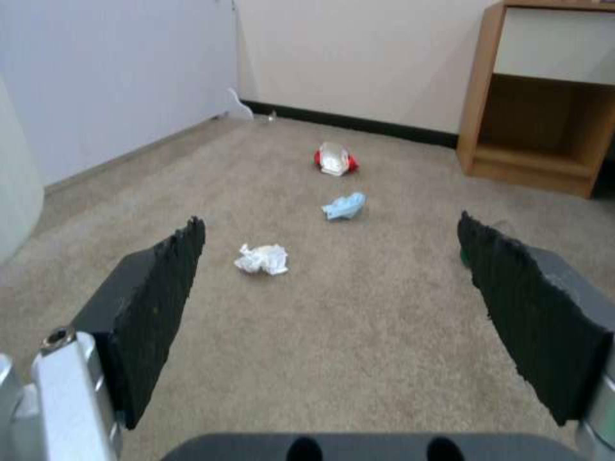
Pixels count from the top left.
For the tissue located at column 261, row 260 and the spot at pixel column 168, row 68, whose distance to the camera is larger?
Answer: the spot at pixel column 168, row 68
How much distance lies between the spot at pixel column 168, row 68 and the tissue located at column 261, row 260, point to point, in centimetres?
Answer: 87.2cm
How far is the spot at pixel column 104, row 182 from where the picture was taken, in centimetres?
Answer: 90.7cm
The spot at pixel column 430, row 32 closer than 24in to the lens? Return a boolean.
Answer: false
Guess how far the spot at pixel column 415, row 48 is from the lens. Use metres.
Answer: 1.365m
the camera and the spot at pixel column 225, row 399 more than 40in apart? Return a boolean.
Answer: false
